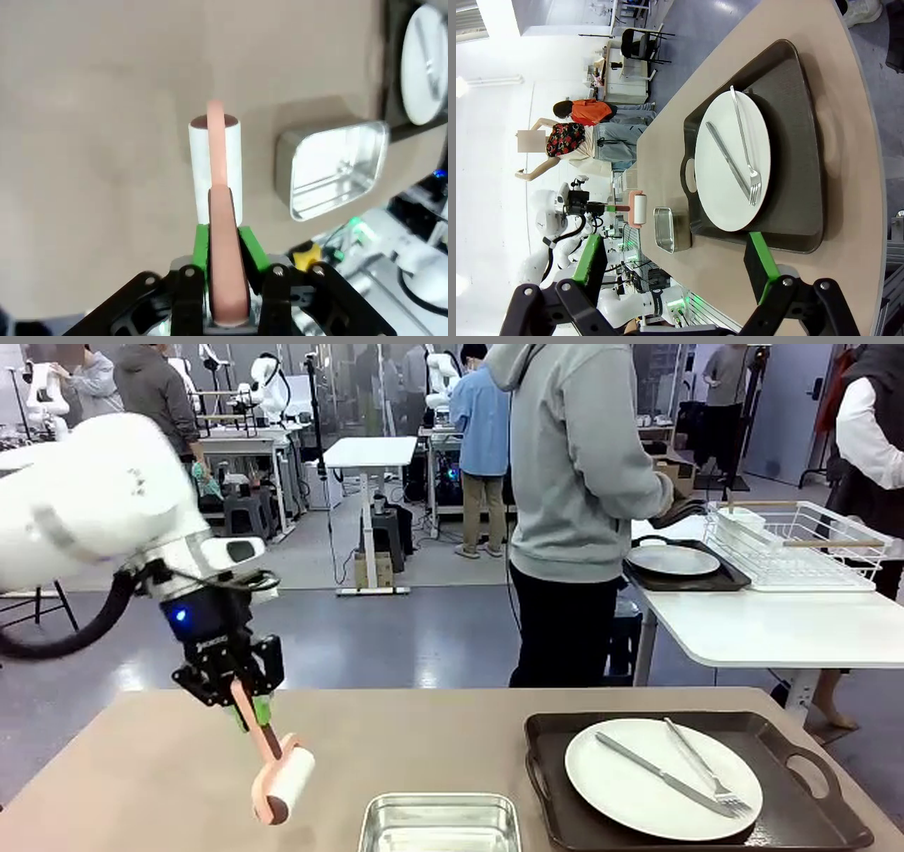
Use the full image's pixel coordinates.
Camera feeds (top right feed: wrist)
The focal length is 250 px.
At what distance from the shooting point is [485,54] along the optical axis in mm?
3456

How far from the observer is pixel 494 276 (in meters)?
3.677

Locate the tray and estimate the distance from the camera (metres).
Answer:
(799,140), 0.322 metres

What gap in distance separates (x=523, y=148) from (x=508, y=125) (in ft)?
10.507

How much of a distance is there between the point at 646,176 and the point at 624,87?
3.435 metres

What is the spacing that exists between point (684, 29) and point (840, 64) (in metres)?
3.033

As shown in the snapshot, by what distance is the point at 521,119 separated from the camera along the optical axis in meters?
4.152

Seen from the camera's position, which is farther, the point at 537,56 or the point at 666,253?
the point at 537,56

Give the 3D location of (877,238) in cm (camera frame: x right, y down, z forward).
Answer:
(21.1, 7.2, 20.8)

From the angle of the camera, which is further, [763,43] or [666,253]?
[666,253]

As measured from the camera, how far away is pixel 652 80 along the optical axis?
4141mm

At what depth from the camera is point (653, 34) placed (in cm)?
365.6

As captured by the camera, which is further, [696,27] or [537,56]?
[537,56]

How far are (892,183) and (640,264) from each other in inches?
75.87

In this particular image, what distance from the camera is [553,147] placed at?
1787 mm

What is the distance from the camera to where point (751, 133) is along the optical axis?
0.397m

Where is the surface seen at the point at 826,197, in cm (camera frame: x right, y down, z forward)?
(18.1, 3.1, 28.0)

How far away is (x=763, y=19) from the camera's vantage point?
37.6 centimetres
